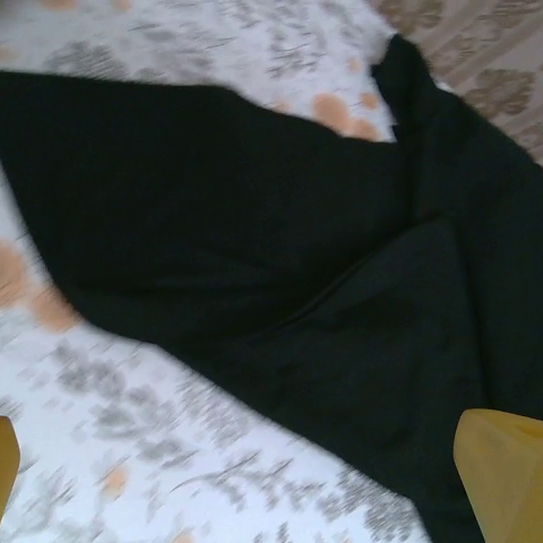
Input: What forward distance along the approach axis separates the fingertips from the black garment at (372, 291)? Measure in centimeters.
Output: 23.2 centimeters
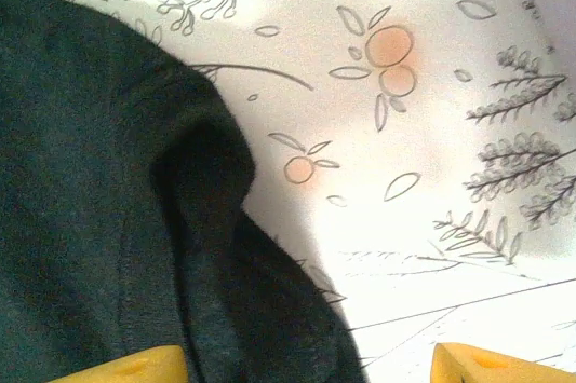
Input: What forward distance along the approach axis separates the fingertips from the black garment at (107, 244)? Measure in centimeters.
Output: 4.4 centimeters
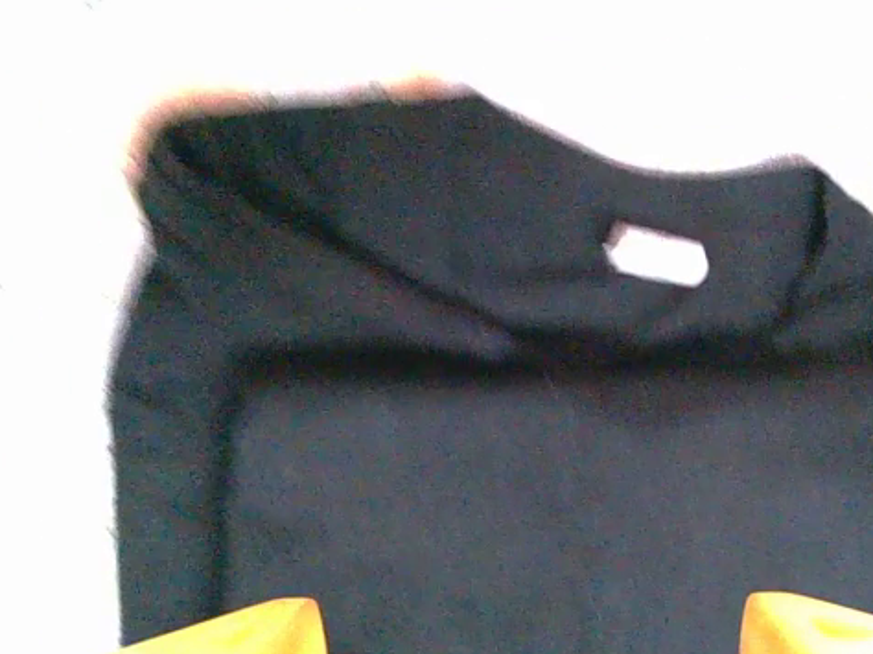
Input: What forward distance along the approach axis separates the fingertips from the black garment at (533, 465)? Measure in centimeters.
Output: 9.3 centimeters
